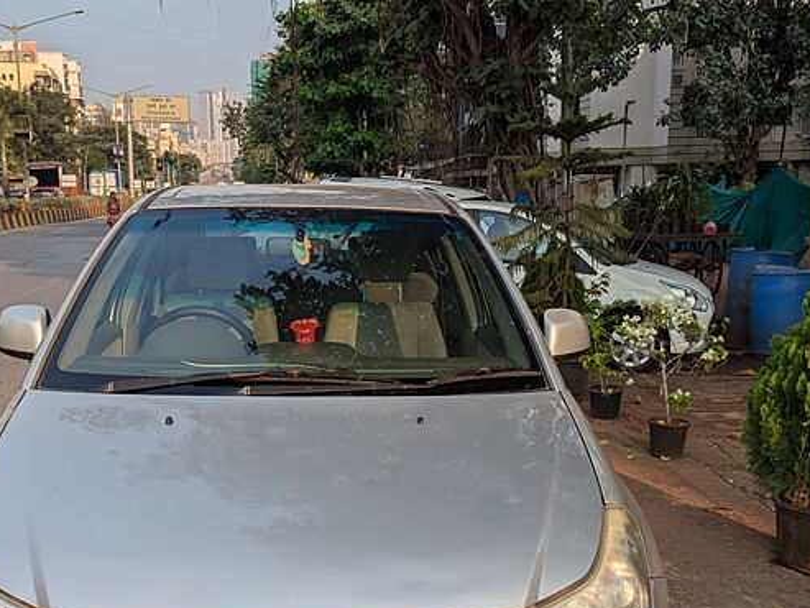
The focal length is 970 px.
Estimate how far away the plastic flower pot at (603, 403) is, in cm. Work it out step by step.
Edges: (608, 385), (608, 420)
Real span ≈ 25.3 cm
Span in pixels = 420 − 385 = 35 px
Depth = focal length × real span ÷ span in pixels = 970 × 25.3 ÷ 35 = 701.2 cm
